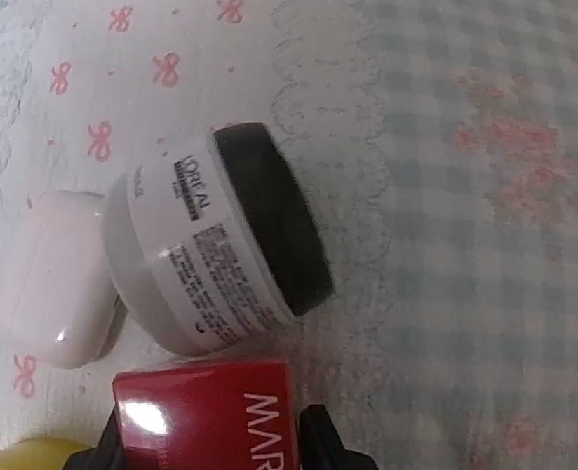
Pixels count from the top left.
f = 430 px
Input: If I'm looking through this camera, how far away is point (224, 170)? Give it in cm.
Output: 9cm.
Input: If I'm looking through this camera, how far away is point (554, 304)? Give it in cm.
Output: 13cm.
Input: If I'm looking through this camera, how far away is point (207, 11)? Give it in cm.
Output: 16cm.
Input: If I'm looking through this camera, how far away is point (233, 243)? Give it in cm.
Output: 9cm.
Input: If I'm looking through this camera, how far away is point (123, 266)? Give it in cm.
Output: 9cm.
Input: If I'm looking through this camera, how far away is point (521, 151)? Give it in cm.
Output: 14cm.
